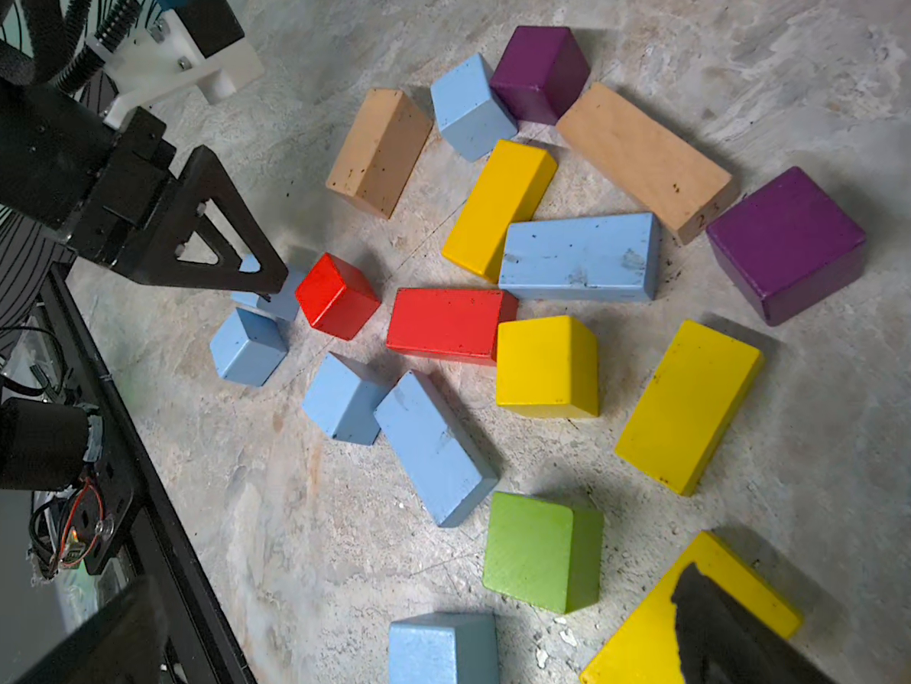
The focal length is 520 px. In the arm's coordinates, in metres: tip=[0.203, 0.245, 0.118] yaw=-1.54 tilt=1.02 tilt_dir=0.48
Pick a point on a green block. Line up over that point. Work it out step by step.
Green block: pixel (541, 551)
Spot straight below the gripper: (573, 587)
Error right in the image: about -0.008 m
Error up in the image: about 0.009 m
Image right, in the arm's axes = (cos(yaw), sin(yaw)) = (cos(-1.54), sin(-1.54)) = (0.031, -1.000)
Image up, in the arm's axes = (-sin(yaw), cos(yaw)) = (1.000, 0.031)
Move = error right * image right + error up * image up = -0.008 * (0.031, -1.000) + 0.009 * (1.000, 0.031) = (0.009, 0.008) m
Target = tip + move = (0.203, 0.245) + (0.009, 0.008) = (0.212, 0.253) m
Length of the move = sqrt(0.009^2 + 0.008^2) = 0.012 m
Lined up before moving (within 0.02 m)? 0.012 < 0.02, so yes
